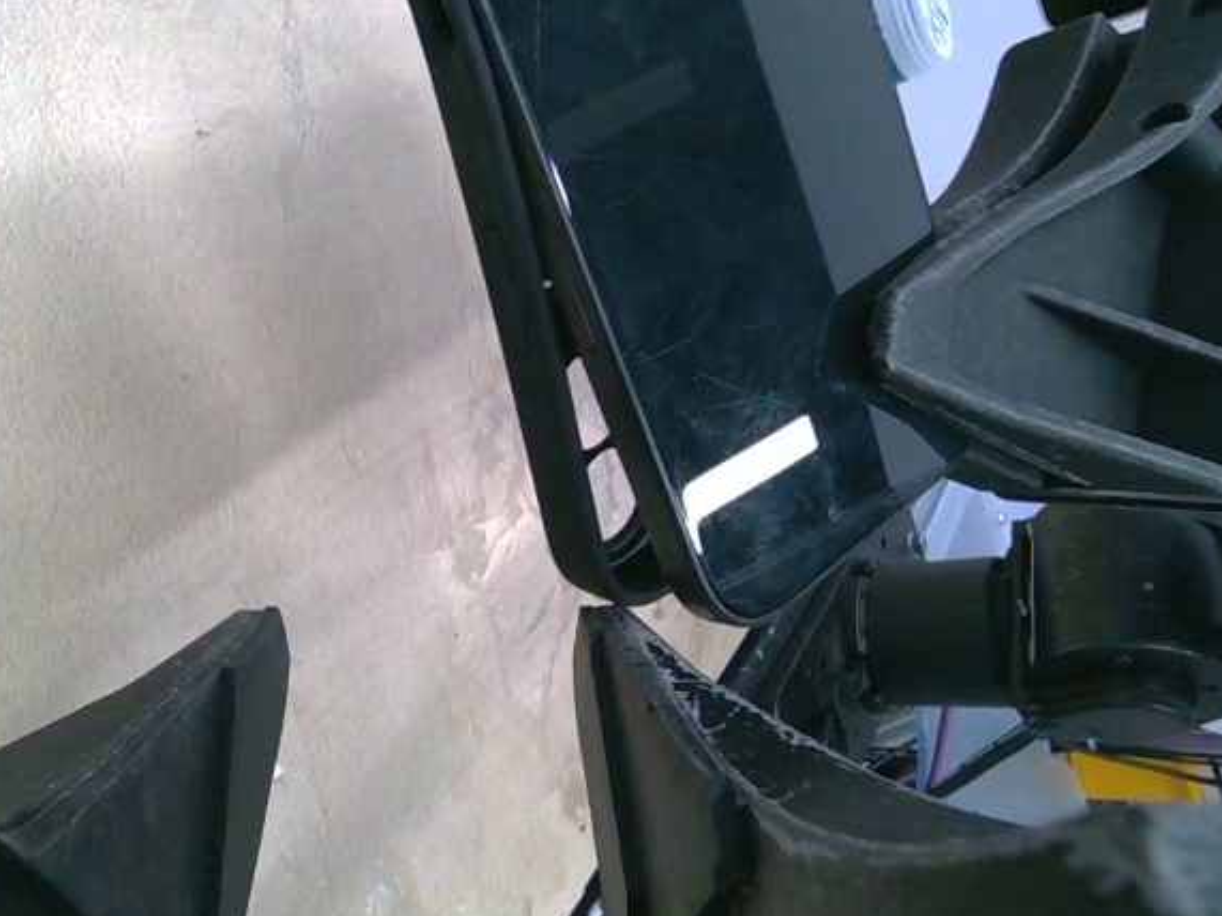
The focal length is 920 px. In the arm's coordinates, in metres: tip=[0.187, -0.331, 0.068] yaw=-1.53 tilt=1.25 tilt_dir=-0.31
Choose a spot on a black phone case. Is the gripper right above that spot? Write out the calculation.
Black phone case: pixel (563, 431)
Spot straight below the gripper: (225, 647)
Offset right in the image ≈ -0.013 m (measured parallel to the ground, though from here the point appears right of the landing spot)
Offset up in the image ≈ 0.022 m
Image right, in the arm's axes = (cos(yaw), sin(yaw)) = (cos(-1.53), sin(-1.53)) = (0.041, -0.999)
Image up, in the arm's axes = (-sin(yaw), cos(yaw)) = (0.999, 0.041)
Move = offset right × image right + offset up × image up = -0.013 × (0.041, -0.999) + 0.022 × (0.999, 0.041) = (0.021, 0.014) m
New position = tip + move = (0.187, -0.331) + (0.021, 0.014) = (0.208, -0.317) m
Length of the move = √(0.021² + 0.014²) = 0.025 m
Lined up (within 0.02 m)? 0.025 ≥ 0.02, so no
